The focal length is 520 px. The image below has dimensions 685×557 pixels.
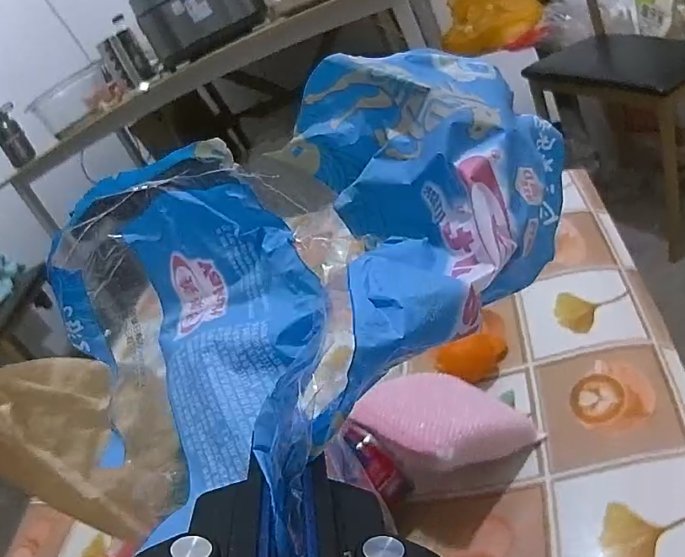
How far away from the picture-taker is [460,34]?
178.5 centimetres

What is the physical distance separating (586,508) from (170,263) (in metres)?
0.249

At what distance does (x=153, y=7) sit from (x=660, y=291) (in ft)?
4.020

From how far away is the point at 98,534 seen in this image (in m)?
0.364

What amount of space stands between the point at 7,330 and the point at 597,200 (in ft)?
4.801

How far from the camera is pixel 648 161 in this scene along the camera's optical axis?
1.293 meters

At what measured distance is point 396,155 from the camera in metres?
0.130

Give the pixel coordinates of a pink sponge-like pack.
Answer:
(440, 427)

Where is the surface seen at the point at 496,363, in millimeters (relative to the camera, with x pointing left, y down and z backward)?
(-112, 59, -360)

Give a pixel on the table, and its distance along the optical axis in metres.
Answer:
(642, 443), 0.259 metres

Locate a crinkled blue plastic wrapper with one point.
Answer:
(322, 292)

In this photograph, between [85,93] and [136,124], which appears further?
[136,124]

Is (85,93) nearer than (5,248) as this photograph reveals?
Yes

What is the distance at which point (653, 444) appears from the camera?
25.5 centimetres

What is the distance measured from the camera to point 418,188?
122mm

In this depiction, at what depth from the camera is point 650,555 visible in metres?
0.204

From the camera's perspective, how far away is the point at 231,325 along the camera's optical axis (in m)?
0.129

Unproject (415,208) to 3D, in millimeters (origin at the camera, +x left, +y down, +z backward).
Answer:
(-18, -17, -123)

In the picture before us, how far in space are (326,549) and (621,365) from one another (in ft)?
0.997

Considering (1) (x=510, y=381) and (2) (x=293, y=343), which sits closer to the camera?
(2) (x=293, y=343)
